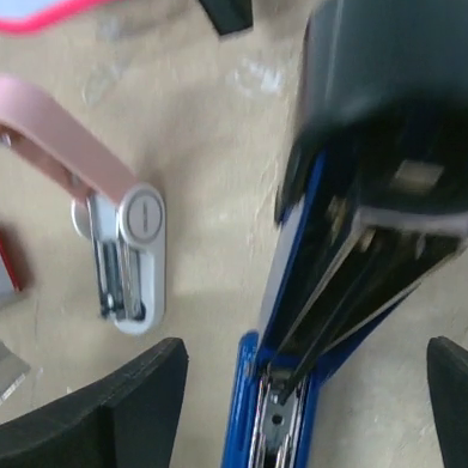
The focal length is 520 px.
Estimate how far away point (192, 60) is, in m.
0.203
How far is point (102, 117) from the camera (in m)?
0.225
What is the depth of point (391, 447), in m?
0.199
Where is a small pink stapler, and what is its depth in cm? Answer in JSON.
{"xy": [120, 217], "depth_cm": 19.9}
